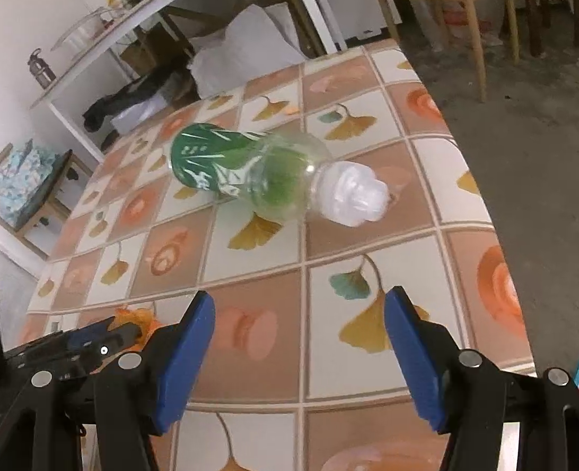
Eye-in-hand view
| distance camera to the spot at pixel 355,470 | 134mm |
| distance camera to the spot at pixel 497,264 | 175mm |
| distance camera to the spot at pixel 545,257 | 545mm |
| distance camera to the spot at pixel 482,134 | 806mm |
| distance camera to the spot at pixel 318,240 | 237mm |
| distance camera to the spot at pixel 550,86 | 764mm |
